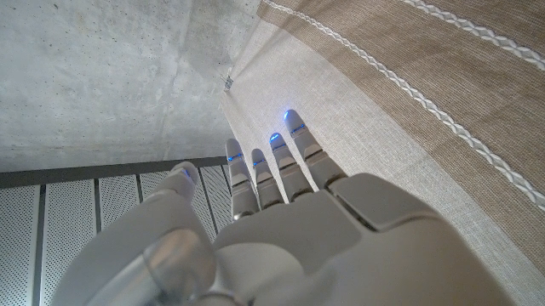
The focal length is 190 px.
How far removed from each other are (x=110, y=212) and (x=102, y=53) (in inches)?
28.66

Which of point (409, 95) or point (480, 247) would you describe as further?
point (409, 95)

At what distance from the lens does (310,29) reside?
1.697 ft

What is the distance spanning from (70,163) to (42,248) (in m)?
0.377

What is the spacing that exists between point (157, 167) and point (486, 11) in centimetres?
144.3

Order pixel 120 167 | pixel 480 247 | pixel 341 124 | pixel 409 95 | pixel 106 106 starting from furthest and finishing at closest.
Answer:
pixel 120 167 → pixel 106 106 → pixel 341 124 → pixel 409 95 → pixel 480 247

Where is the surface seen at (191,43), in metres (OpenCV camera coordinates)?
(-0.314, -0.425, 0.774)

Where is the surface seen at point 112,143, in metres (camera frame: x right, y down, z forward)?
(-0.819, -0.068, 1.004)

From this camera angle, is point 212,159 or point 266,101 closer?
point 266,101

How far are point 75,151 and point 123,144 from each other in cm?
20.0

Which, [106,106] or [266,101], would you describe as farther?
[106,106]

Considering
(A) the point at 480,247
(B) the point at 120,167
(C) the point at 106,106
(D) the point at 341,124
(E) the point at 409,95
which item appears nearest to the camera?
(A) the point at 480,247

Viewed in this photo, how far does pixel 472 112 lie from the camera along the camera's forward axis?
29.0cm

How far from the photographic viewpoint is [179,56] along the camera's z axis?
0.794 meters

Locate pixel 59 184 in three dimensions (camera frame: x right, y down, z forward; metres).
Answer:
(-1.048, 0.127, 0.956)

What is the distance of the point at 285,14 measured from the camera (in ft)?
1.977

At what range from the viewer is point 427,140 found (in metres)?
0.329

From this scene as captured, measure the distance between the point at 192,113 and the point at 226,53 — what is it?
372 millimetres

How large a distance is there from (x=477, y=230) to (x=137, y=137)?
1293 millimetres

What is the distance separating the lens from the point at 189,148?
130.3 cm

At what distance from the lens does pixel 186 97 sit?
3.170ft

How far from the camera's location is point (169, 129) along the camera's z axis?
1.094 meters

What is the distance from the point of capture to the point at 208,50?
82.3cm
